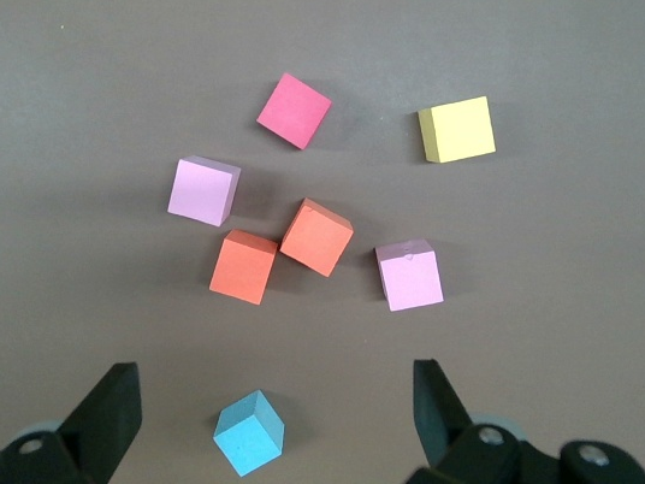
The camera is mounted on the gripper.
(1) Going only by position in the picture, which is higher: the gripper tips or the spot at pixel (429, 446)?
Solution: the gripper tips
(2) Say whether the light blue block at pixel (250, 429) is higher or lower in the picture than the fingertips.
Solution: lower
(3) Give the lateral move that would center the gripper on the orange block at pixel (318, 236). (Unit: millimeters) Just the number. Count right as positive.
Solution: 25
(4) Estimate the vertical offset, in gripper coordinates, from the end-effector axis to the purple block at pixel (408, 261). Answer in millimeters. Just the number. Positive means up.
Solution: -51
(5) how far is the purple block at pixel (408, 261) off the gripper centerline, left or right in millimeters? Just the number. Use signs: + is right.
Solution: 123
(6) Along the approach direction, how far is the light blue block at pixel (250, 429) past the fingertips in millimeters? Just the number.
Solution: 352
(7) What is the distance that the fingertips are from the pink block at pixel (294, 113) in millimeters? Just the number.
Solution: 359
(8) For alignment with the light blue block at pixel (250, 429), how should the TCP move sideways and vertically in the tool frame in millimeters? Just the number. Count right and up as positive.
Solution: (-53, -255)
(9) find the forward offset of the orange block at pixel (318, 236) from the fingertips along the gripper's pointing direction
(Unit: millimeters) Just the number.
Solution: 342
